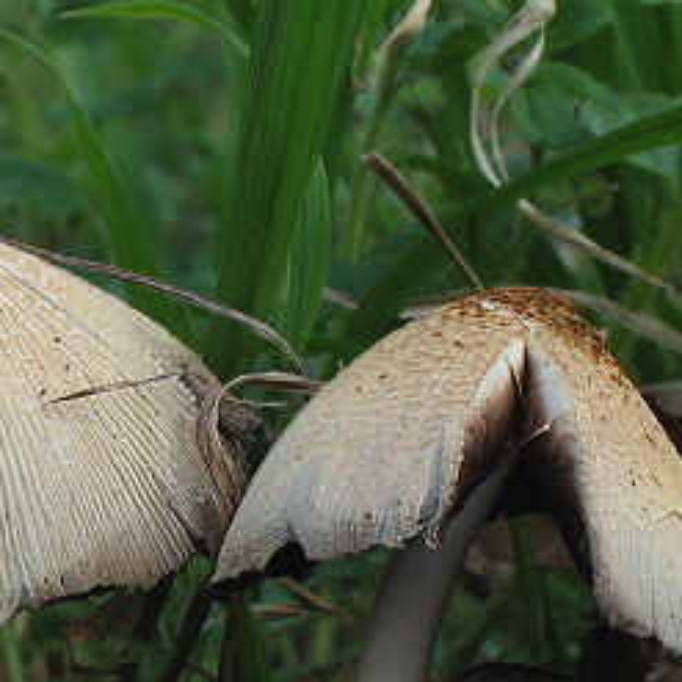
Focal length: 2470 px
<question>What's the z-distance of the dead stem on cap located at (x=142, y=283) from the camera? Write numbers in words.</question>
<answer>Two hundred thirty-eight millimetres.</answer>
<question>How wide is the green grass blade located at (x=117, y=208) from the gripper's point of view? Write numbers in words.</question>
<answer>Four millimetres.</answer>
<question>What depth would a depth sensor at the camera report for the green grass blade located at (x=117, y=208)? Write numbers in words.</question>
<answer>Two hundred sixty-nine millimetres.</answer>
